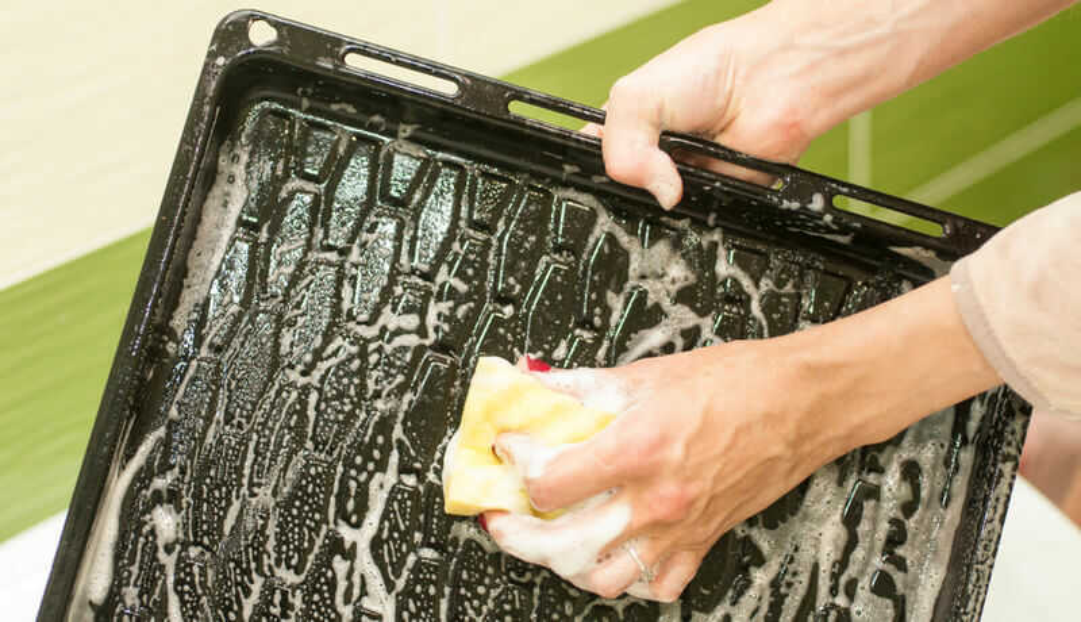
Width-wise, the yellow sponge @ x=499, y=417 comes in at 2.8 inches.
